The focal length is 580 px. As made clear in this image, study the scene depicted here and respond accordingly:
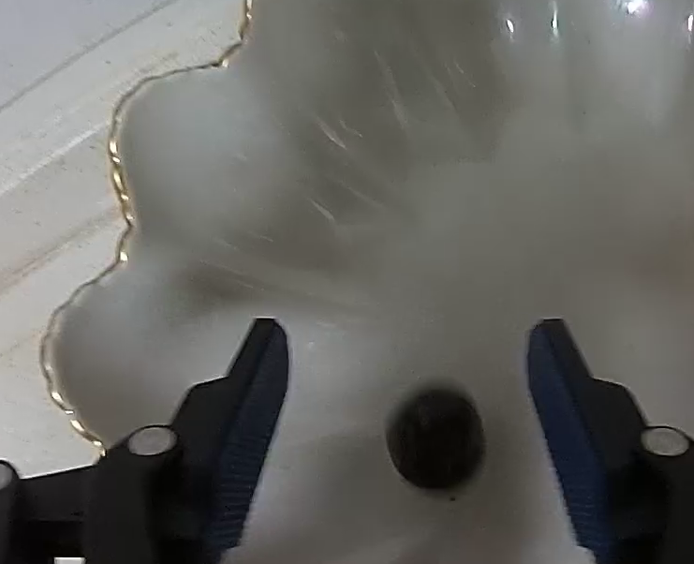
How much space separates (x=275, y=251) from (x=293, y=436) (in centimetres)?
5.4

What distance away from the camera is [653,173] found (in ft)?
0.562

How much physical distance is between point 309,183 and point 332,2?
0.180 feet

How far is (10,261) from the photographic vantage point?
0.209 m

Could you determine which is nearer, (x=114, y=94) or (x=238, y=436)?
(x=238, y=436)

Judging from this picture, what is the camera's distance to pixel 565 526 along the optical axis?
149 millimetres

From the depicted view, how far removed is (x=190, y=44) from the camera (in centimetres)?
17.5

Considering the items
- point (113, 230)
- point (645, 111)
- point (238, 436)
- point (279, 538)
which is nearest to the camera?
point (238, 436)

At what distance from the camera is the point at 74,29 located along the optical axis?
0.153m

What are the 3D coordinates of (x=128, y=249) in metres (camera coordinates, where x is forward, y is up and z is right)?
(0.139, 0.007, -0.055)

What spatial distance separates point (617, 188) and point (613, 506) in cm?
13.0

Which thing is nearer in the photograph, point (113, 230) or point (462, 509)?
point (462, 509)

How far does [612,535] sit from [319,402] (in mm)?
108

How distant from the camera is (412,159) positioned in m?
0.183

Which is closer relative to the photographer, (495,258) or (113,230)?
(495,258)

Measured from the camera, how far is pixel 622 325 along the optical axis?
0.163m

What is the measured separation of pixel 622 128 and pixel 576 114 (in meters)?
0.017

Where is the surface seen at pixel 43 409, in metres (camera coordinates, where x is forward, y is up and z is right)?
(0.200, -0.053, -0.118)

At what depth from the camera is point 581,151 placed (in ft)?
0.585

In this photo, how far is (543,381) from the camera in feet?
0.346

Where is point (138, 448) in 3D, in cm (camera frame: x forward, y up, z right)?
(8.3, -2.6, -3.2)

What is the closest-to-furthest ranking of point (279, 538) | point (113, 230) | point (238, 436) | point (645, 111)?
point (238, 436) < point (279, 538) < point (645, 111) < point (113, 230)
